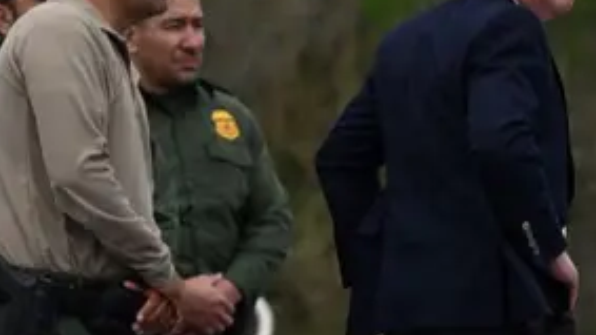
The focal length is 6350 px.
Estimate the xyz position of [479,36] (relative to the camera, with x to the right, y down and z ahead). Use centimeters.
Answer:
(39, -28, 1367)

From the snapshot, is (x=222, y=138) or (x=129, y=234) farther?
(x=222, y=138)

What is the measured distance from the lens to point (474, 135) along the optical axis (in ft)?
44.1

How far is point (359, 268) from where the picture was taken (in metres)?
14.4

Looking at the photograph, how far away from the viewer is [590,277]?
67287mm

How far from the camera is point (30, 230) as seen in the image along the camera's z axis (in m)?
13.2

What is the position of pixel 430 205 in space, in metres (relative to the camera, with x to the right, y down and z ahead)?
(0.29, 0.08, 13.97)

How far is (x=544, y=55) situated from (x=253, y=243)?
2.80 meters

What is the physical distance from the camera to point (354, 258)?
1447 cm

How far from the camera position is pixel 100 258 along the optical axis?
524 inches

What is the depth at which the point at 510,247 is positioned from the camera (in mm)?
13717

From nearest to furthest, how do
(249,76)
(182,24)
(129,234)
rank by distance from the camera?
1. (129,234)
2. (182,24)
3. (249,76)

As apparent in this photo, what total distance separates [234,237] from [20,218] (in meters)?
3.33

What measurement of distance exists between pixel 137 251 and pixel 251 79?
6267cm

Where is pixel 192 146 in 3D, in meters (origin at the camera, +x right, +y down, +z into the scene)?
(-0.27, -0.05, 16.40)

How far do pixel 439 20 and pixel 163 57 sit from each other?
7.52ft

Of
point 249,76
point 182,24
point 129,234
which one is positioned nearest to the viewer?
point 129,234

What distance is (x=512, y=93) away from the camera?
13.5 meters

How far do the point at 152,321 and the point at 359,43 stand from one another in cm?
6359

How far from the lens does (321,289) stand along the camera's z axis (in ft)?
220

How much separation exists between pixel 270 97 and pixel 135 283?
61797 millimetres

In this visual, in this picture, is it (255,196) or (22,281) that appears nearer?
(22,281)
